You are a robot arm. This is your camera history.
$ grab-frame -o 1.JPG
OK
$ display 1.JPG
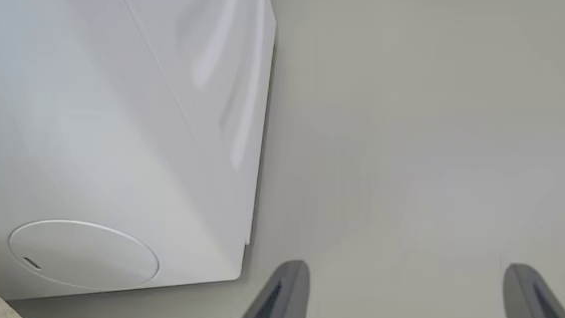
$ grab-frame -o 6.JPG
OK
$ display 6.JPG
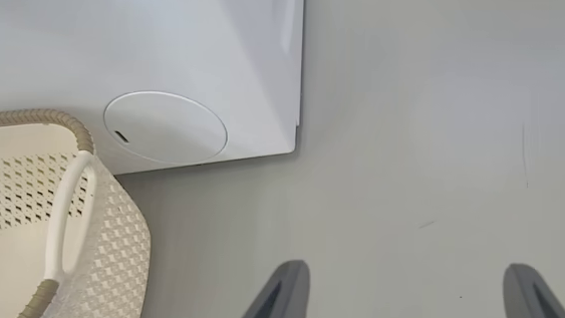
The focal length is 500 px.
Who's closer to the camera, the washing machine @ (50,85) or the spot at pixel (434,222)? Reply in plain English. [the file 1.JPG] The washing machine @ (50,85) and the spot at pixel (434,222) differ in depth, and the closer of them is the washing machine @ (50,85).
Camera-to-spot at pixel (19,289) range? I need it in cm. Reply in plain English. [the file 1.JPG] The spot at pixel (19,289) is at a depth of 47.5 cm.
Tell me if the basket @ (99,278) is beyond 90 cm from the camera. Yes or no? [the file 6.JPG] No
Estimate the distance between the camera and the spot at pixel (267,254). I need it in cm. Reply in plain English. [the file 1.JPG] Seen from the camera, the spot at pixel (267,254) lies at a depth of 47.1 cm.
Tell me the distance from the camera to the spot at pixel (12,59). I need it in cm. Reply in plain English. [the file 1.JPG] The z-distance from the camera to the spot at pixel (12,59) is 28.0 cm.
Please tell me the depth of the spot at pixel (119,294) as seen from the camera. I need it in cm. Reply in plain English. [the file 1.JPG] Looking through the camera, the spot at pixel (119,294) is about 48.7 cm away.
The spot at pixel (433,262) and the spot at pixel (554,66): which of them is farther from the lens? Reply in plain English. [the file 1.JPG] Of the spot at pixel (433,262) and the spot at pixel (554,66), the one sitting further away is the spot at pixel (554,66).
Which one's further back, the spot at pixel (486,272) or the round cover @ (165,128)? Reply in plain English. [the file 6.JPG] Of the spot at pixel (486,272) and the round cover @ (165,128), the more distant from the viewpoint is the round cover @ (165,128).
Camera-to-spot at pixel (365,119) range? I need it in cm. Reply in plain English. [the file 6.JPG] The camera's distance to the spot at pixel (365,119) comes out to 52.8 cm.
